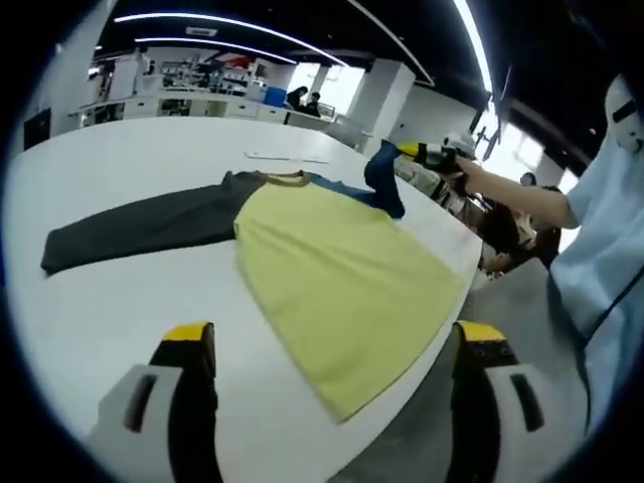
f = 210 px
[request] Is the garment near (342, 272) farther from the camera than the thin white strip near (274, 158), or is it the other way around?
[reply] the thin white strip
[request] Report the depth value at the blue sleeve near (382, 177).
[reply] 18.0 in
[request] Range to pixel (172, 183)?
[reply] 11.3 in
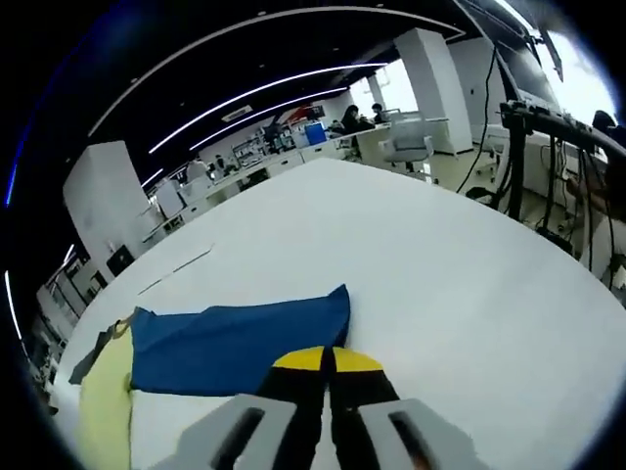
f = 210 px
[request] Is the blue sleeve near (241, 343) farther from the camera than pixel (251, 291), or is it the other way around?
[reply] pixel (251, 291)
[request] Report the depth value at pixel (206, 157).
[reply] 196.8 in
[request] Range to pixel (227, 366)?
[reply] 5.5 in
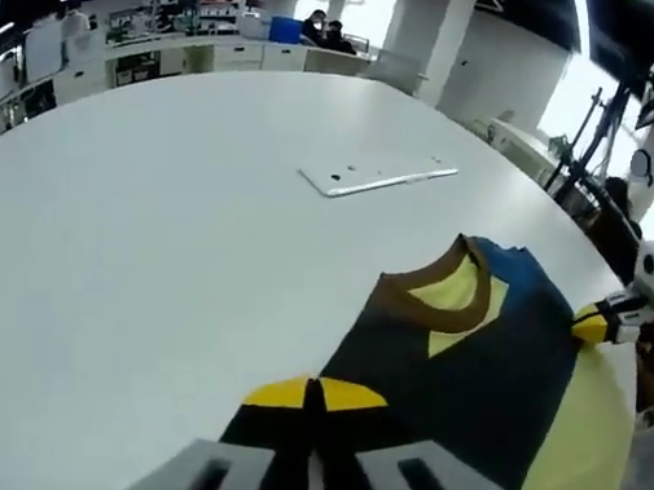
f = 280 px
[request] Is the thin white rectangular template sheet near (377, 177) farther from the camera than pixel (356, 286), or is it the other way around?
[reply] the thin white rectangular template sheet near (377, 177)
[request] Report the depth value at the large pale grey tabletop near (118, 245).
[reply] 6.4 in
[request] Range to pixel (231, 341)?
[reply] 5.5 in
